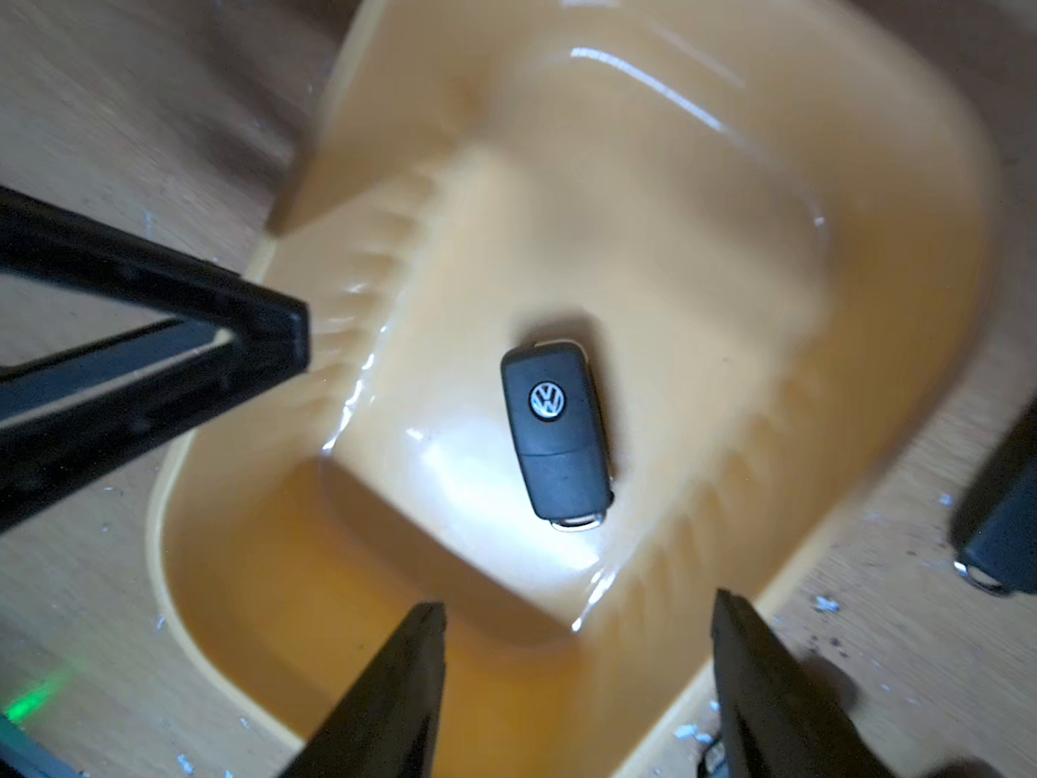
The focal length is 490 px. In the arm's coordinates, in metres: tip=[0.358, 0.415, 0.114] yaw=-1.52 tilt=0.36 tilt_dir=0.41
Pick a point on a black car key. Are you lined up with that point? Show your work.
Black car key: at (551, 395)
Going straight down, the gripper lands at: (599, 468)
Offset right in the image ≈ -0.018 m
Offset up in the image ≈ 0.024 m
Image right, in the arm's axes = (cos(yaw), sin(yaw)) = (cos(-1.52), sin(-1.52)) = (0.051, -0.999)
Image up, in the arm's axes = (-sin(yaw), cos(yaw)) = (0.999, 0.051)
Move = offset right × image right + offset up × image up = -0.018 × (0.051, -0.999) + 0.024 × (0.999, 0.051) = (0.023, 0.019) m
Goal = tip + move = (0.358, 0.415) + (0.023, 0.019) = (0.381, 0.434) m
Distance to move = √(0.023² + 0.019²) = 0.030 m
Lined up (within 0.02 m)? 0.030 ≥ 0.02, so no
